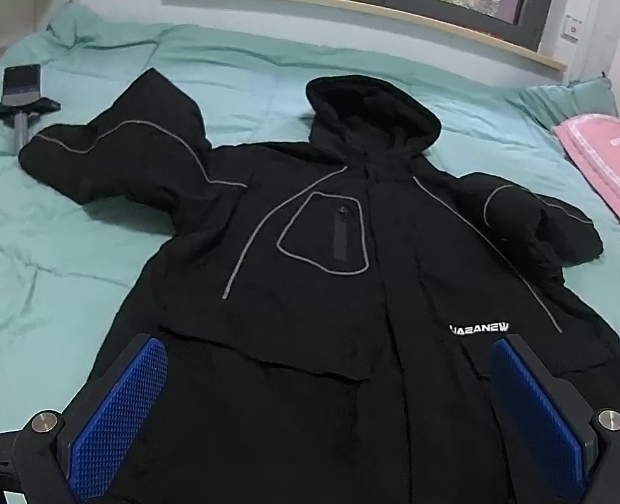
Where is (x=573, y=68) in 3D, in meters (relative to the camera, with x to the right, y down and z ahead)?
(0.893, -0.612, 0.988)

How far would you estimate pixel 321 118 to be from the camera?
712mm

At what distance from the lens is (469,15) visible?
1036 millimetres

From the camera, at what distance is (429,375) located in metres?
0.345

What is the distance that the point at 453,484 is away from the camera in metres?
0.258

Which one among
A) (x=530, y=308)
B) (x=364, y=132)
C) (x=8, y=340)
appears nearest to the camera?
(x=8, y=340)

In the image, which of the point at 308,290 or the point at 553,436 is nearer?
the point at 553,436

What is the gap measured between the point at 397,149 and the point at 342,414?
0.512 m

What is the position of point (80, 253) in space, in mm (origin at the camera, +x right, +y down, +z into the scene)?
(-263, 7, 391)

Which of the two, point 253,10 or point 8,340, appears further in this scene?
point 253,10

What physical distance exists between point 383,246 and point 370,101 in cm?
37.0

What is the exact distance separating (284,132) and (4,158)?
1.714ft

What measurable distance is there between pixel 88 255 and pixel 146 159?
131 mm

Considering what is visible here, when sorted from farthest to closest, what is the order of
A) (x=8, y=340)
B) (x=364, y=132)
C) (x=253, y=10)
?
(x=253, y=10)
(x=364, y=132)
(x=8, y=340)

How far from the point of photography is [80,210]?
440 millimetres

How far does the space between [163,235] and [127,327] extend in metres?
0.141

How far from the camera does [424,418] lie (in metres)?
0.308

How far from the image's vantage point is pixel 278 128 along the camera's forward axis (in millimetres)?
713

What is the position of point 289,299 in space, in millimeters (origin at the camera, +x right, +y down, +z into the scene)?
(-21, 49, 397)

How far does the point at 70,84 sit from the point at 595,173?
1.306 metres

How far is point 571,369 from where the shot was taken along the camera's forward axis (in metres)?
0.357

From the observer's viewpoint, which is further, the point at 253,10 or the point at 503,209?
the point at 253,10

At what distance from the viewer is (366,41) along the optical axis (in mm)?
1032
